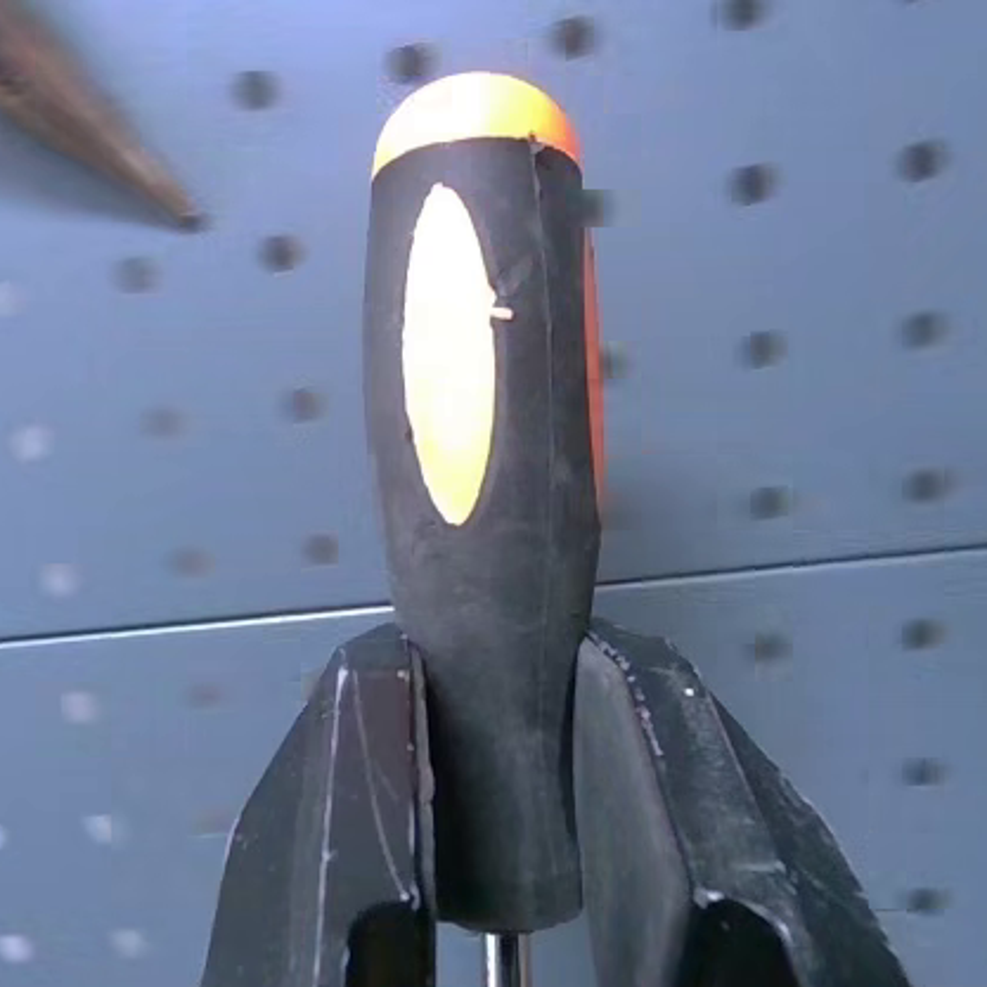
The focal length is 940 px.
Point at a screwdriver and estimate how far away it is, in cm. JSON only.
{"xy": [474, 474], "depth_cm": 8.6}
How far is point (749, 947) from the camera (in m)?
0.062
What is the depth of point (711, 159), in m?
0.150
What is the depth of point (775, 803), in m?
0.069
